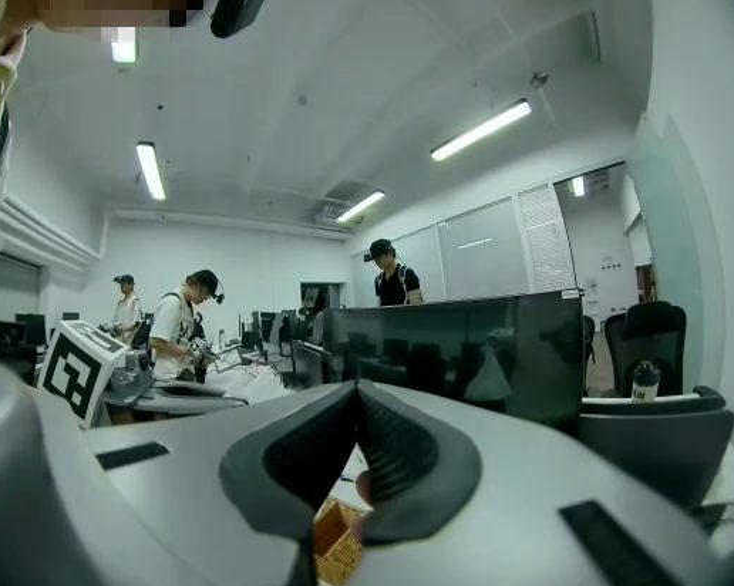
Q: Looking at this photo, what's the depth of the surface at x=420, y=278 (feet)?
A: 11.4 feet
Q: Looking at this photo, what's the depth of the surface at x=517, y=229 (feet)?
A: 7.4 feet
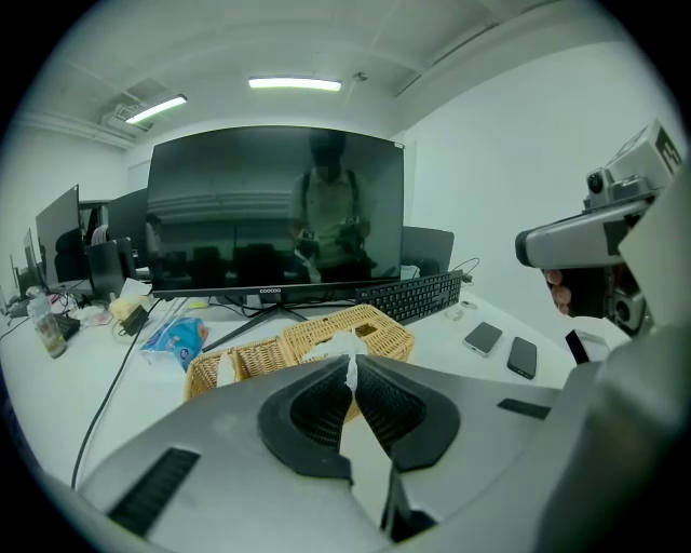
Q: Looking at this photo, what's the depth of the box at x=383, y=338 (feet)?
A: 0.8 feet
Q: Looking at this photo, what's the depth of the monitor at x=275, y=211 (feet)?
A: 1.0 feet
